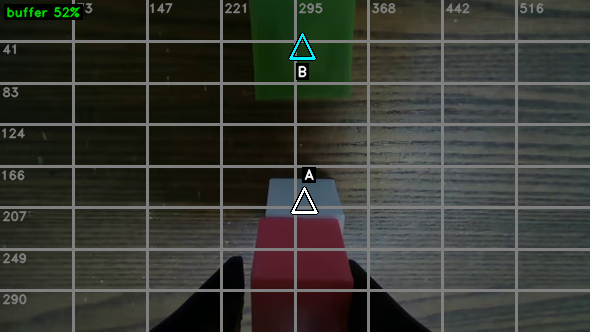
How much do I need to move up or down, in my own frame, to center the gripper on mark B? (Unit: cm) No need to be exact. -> 7 up
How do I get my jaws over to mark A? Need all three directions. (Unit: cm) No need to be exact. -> 0 right; 2 up; 2 forward
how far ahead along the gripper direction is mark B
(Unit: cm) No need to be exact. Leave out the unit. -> 1
